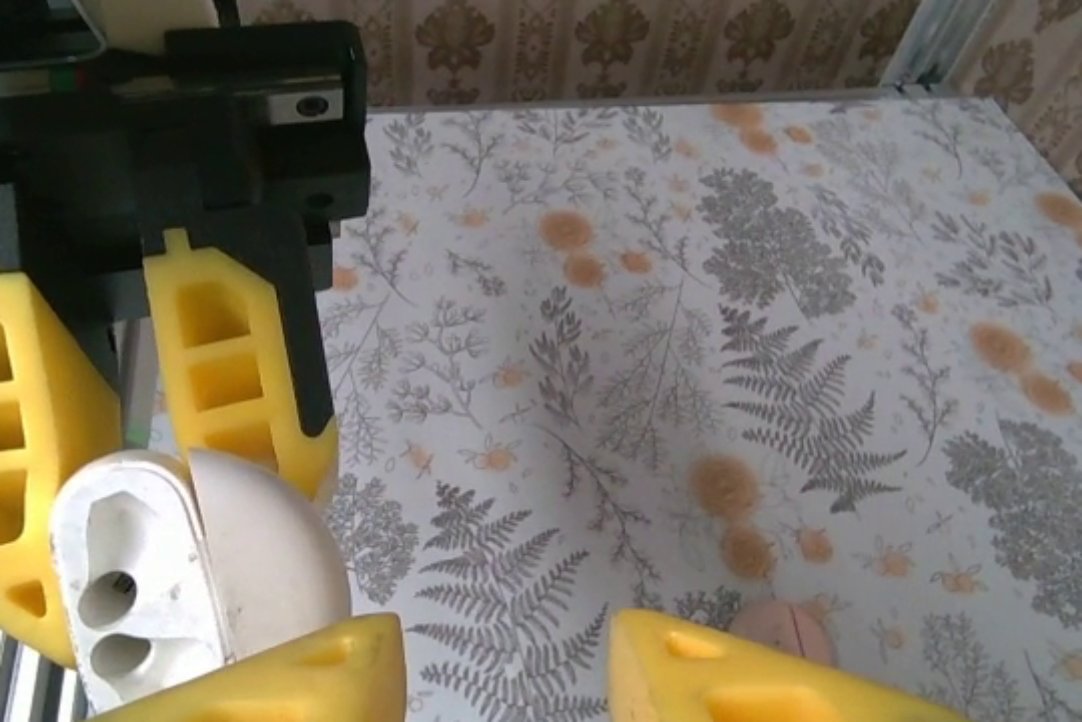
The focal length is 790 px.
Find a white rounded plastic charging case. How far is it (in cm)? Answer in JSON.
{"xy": [205, 566], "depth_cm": 10.8}
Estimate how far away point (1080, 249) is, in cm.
59.5
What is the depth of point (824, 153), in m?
0.643
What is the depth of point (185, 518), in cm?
11.0
